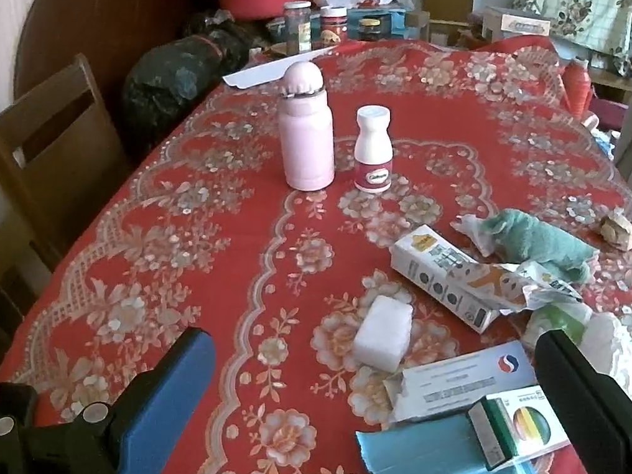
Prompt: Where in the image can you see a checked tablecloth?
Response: Can't see any checked tablecloth.

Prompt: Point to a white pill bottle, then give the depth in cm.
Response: 373,158, 47 centimeters

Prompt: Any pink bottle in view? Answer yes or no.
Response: Yes.

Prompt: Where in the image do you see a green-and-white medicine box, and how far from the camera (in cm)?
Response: 516,423, 22 centimeters

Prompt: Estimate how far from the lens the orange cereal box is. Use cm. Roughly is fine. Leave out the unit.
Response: Not found.

